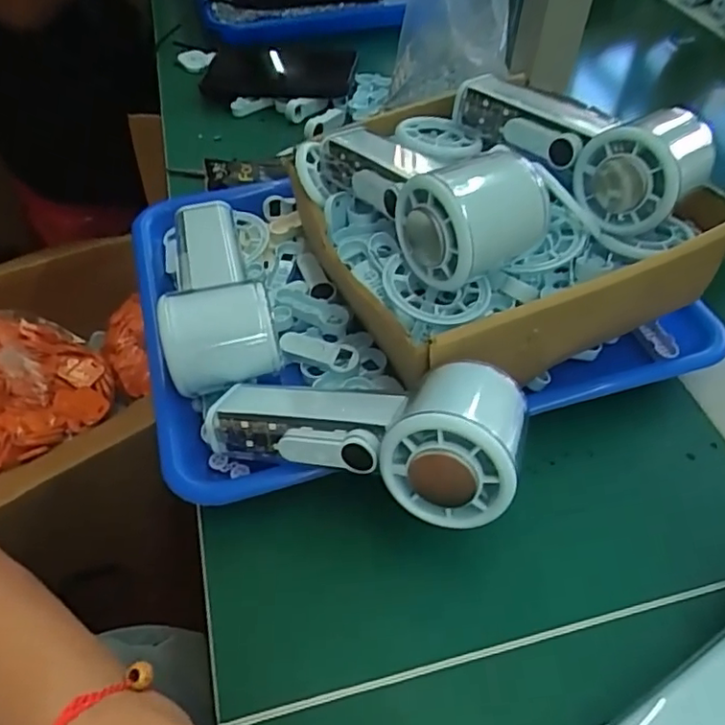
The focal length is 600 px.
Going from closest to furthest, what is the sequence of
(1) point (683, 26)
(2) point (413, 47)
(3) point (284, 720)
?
(3) point (284, 720) < (2) point (413, 47) < (1) point (683, 26)

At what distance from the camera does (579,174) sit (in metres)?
0.336

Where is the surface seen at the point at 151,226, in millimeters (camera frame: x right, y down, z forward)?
(-151, -97, 427)

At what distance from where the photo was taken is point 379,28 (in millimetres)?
642

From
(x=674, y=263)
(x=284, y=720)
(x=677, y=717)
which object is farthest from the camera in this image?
(x=674, y=263)

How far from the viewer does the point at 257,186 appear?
1.446 ft

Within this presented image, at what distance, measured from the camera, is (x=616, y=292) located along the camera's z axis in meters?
0.295

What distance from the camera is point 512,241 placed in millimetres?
312

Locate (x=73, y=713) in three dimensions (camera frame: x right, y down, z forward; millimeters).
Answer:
(-100, 121, 207)

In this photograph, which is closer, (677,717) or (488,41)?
(677,717)

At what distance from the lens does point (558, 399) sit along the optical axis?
32.7 centimetres

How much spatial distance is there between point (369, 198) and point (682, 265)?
167mm

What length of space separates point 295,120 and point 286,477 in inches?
15.06

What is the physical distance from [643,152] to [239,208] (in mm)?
268

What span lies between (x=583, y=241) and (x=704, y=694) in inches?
8.50

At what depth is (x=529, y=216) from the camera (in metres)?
0.302

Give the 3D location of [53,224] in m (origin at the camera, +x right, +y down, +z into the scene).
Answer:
(-0.517, -0.230, 1.000)

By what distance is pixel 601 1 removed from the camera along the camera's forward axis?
0.757m

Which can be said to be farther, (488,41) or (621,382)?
(488,41)

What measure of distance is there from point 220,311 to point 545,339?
0.173 metres

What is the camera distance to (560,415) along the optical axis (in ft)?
1.097

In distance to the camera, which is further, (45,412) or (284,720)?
(45,412)

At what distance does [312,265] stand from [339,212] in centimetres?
5.7
